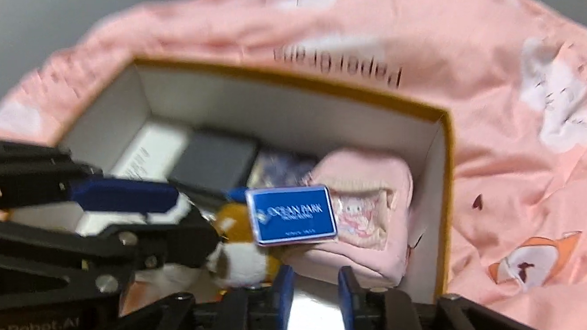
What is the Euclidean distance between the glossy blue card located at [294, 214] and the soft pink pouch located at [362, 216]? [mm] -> 55mm
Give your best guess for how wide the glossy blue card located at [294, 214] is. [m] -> 0.039m
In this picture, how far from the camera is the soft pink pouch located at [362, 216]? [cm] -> 24.8cm
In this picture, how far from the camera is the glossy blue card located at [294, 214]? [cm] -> 22.5cm
